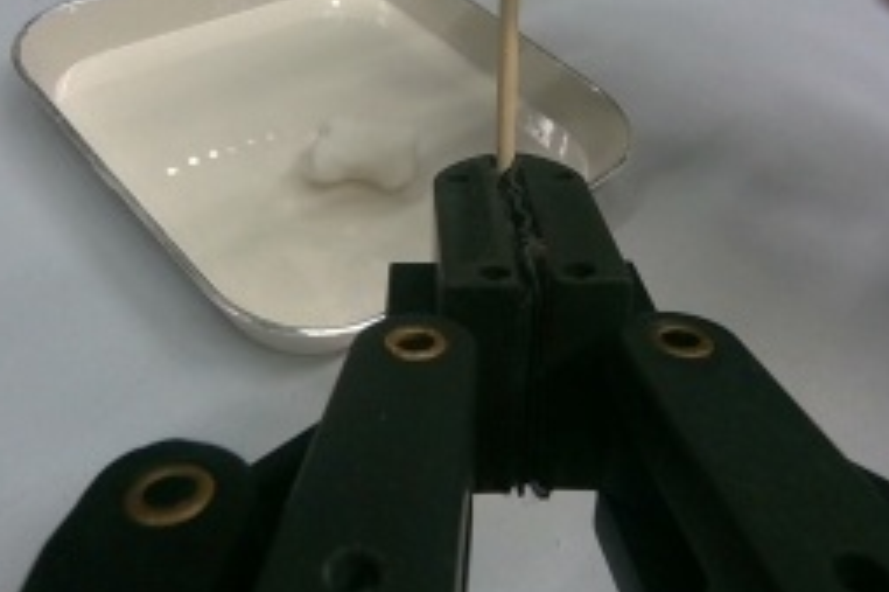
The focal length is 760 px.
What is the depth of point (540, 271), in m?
0.080
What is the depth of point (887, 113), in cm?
32.2
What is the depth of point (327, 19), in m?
0.289
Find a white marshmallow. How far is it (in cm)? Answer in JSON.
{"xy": [365, 152], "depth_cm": 22.8}
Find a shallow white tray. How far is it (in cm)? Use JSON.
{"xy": [190, 68], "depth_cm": 25.3}
